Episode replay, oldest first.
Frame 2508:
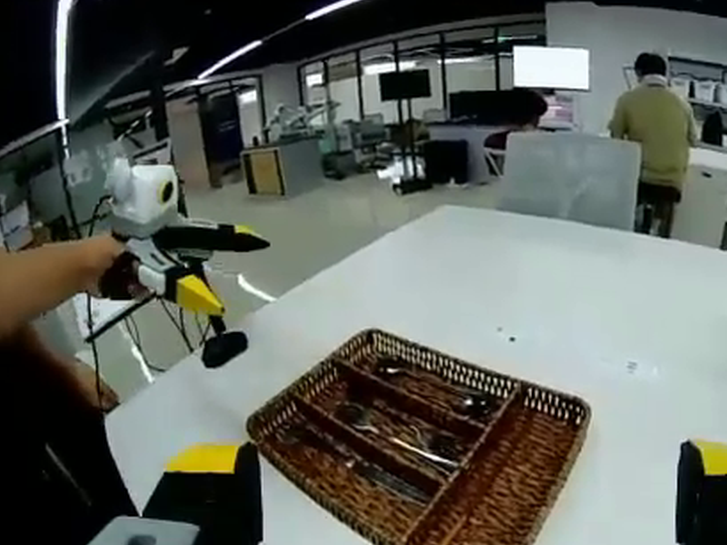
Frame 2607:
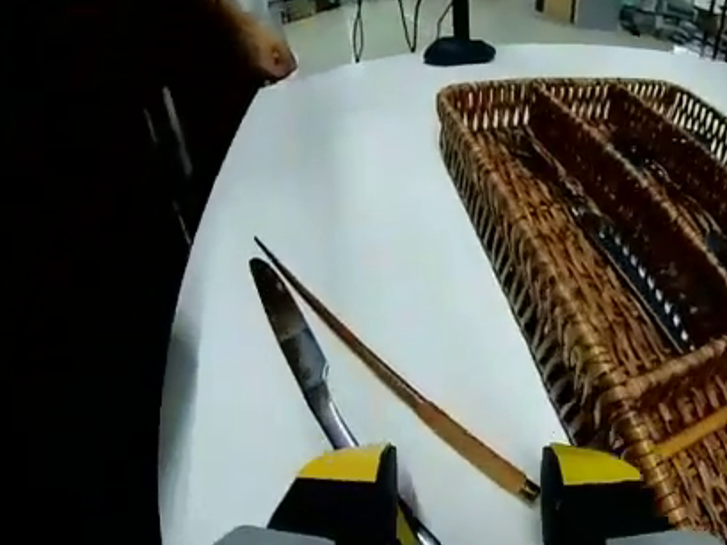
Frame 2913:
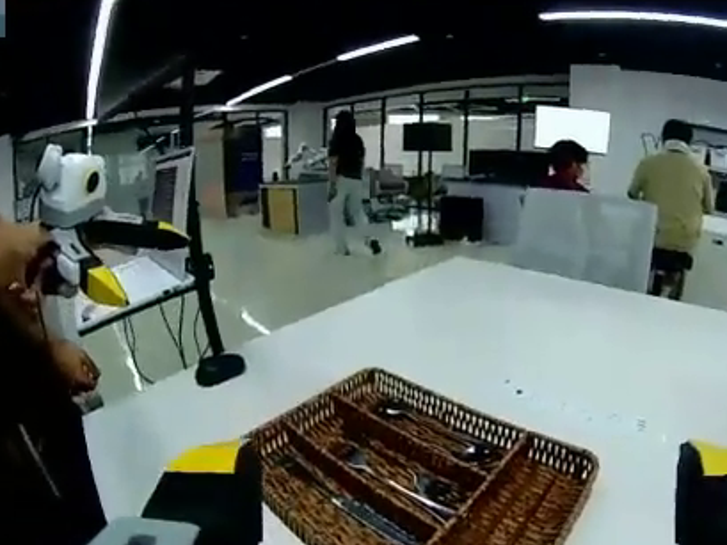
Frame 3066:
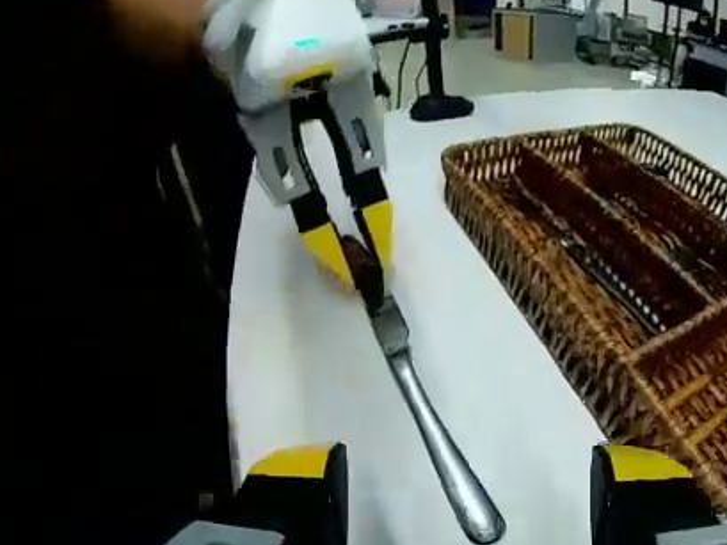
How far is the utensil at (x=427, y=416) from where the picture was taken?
0.19 meters

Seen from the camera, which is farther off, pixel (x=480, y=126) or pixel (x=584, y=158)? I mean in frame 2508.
pixel (x=480, y=126)

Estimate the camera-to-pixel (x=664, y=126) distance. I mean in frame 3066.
0.44 meters

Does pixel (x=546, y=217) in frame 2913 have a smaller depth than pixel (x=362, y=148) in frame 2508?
yes

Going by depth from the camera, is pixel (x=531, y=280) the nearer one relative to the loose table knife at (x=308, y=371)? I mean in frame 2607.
yes

